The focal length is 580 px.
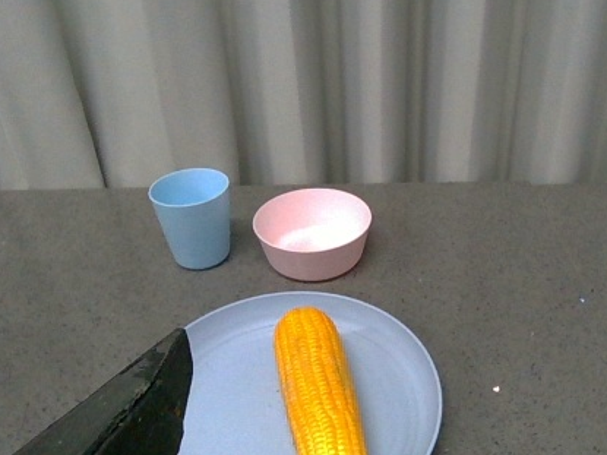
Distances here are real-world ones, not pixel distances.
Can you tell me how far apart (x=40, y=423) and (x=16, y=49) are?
424mm

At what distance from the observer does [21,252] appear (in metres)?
0.66

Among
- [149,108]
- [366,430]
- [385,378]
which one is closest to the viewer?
[366,430]

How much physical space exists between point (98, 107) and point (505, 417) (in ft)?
1.91

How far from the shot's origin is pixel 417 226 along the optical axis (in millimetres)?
647

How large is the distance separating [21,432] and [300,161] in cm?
43.2

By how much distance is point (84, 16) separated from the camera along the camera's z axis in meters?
0.67

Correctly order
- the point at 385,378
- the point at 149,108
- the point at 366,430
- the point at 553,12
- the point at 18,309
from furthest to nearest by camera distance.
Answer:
the point at 149,108
the point at 553,12
the point at 18,309
the point at 385,378
the point at 366,430

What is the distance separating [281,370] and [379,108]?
0.39 m

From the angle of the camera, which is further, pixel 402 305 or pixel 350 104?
pixel 350 104

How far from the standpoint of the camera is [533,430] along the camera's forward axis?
0.40m

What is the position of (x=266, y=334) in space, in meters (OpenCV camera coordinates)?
(-0.029, 0.089, 0.497)

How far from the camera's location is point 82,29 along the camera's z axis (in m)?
0.69

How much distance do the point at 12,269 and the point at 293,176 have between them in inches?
13.14

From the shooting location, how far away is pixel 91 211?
2.390 ft

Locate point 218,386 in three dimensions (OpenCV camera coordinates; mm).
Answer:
(-63, 121, 456)

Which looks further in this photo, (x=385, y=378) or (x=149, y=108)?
(x=149, y=108)

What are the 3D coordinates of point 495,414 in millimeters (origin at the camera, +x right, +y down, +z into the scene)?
(140, 137, 415)

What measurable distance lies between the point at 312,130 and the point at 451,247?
242mm

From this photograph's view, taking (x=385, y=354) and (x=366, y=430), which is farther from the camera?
(x=385, y=354)

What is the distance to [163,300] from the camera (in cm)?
56.8

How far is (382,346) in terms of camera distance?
0.47m

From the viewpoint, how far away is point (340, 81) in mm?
717
